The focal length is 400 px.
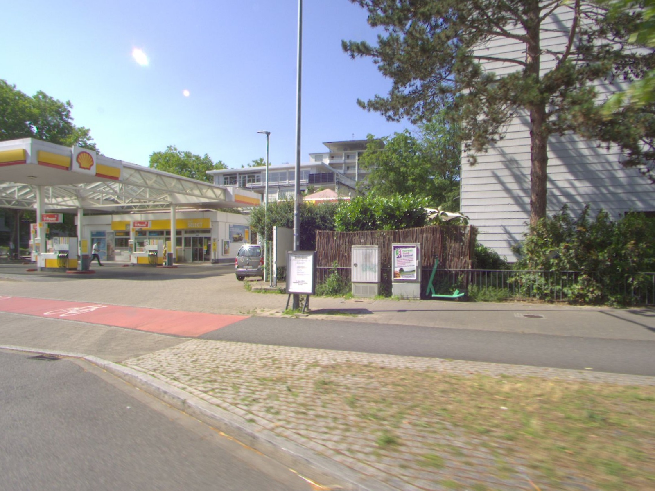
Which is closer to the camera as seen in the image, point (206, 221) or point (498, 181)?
point (498, 181)

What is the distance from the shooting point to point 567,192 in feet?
48.1

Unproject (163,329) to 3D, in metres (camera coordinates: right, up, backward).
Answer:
(-3.11, -1.55, -7.67)

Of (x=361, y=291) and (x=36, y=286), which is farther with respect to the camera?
(x=36, y=286)

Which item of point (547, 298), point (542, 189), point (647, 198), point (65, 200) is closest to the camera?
point (547, 298)

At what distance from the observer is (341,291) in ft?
37.8

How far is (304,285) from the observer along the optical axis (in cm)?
886

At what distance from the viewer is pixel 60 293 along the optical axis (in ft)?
41.8

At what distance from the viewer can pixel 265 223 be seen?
49.9 ft

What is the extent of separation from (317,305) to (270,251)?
19.6ft

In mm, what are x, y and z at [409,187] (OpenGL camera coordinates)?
(9703, 6582, -47389)

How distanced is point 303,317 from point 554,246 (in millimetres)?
6796

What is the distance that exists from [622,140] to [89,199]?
139ft

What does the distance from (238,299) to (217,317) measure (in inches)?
103

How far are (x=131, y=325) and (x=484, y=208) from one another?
13.0 metres

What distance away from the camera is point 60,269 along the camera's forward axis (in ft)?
77.3

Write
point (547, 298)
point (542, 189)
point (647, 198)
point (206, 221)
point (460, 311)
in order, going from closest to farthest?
point (460, 311), point (547, 298), point (542, 189), point (647, 198), point (206, 221)

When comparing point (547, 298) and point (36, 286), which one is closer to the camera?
point (547, 298)

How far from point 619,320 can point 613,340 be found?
1923 millimetres

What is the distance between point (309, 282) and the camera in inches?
346

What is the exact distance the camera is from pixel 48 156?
18.5 meters

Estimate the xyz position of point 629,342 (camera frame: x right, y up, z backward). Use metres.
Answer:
(4.75, -1.47, -6.24)

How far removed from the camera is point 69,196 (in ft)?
126
